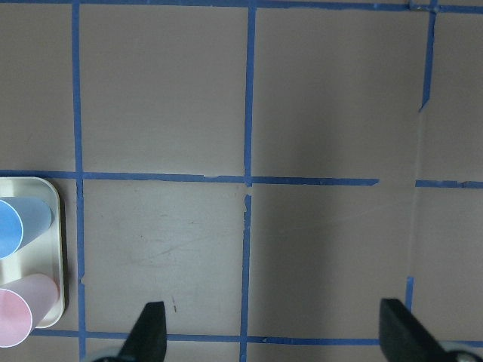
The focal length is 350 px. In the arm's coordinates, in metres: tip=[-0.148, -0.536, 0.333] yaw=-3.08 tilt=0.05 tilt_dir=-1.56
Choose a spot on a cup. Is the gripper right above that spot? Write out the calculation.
Cup: pixel (27, 298)
Spot straight below the gripper: (253, 208)
Gap right in the image ~ -0.286 m
Gap up in the image ~ -0.097 m
Image right, in the arm's axes = (cos(yaw), sin(yaw)) = (cos(-3.08), sin(-3.08)) = (-0.998, -0.062)
Image up, in the arm's axes = (-sin(yaw), cos(yaw)) = (0.062, -0.998)
Move = gap right * image right + gap up * image up = -0.286 * (-0.998, -0.062) + (-0.097) * (0.062, -0.998) = (0.279, 0.115) m
Goal = tip + move = (-0.148, -0.536) + (0.279, 0.115) = (0.131, -0.421) m
Distance to move = sqrt(0.279**2 + 0.115**2) = 0.302 m
Lined up (within 0.02 m)? 0.302 >= 0.02, so no
